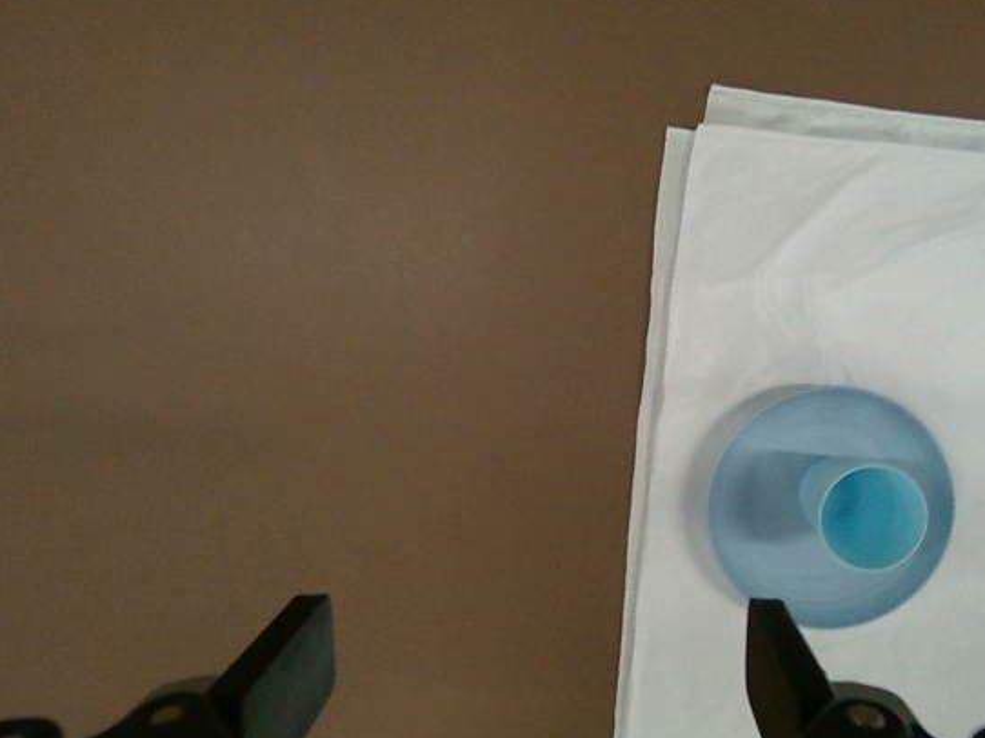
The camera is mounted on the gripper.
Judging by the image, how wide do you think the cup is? 3.3 in wide.
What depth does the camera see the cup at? That's 21.2 in.
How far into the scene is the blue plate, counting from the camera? About 22.6 in from the camera.
